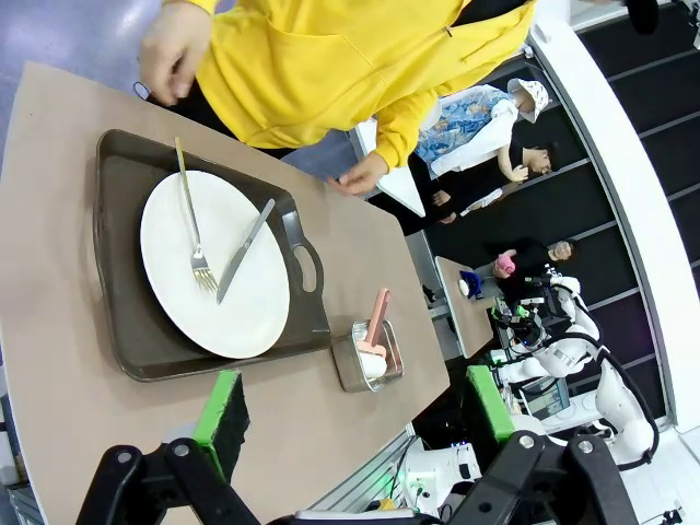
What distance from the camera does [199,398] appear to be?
40.9cm

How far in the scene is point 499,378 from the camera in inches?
80.37

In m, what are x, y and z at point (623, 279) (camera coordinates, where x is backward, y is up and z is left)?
(-3.747, -0.124, -3.107)

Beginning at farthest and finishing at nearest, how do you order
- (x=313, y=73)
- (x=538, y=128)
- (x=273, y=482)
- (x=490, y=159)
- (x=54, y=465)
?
(x=538, y=128)
(x=490, y=159)
(x=313, y=73)
(x=273, y=482)
(x=54, y=465)

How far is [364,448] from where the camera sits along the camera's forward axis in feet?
2.16

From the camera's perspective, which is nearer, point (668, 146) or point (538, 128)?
point (668, 146)

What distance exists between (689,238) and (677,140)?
3.591 ft

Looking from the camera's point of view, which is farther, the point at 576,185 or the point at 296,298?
the point at 576,185

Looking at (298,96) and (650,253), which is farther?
(650,253)

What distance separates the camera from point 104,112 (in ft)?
1.33

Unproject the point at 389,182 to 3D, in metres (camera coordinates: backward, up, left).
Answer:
(-1.521, 0.337, -0.159)

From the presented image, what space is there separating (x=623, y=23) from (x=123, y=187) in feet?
17.57

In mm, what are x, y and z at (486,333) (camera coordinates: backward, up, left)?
(-2682, -458, -971)

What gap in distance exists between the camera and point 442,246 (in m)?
4.85

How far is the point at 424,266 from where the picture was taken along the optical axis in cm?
241.3

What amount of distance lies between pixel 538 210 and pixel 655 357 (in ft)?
7.36

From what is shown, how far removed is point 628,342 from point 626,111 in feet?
8.58

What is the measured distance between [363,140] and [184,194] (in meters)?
1.05

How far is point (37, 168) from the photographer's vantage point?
307 millimetres

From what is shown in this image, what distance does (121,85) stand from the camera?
1454 mm

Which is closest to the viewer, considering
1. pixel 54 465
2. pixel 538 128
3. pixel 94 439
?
pixel 54 465

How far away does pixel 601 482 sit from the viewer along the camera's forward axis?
2.94 inches

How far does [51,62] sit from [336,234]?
1401mm
